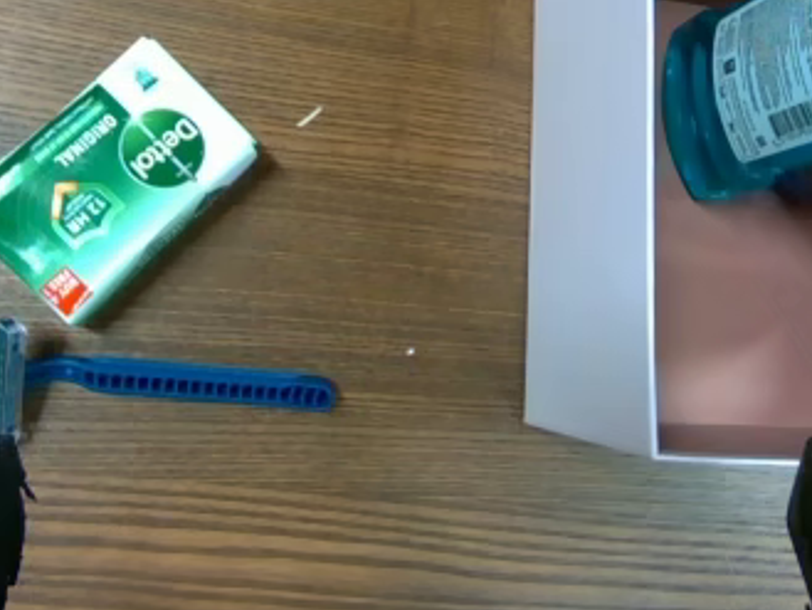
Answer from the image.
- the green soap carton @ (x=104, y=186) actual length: 0.084 m.
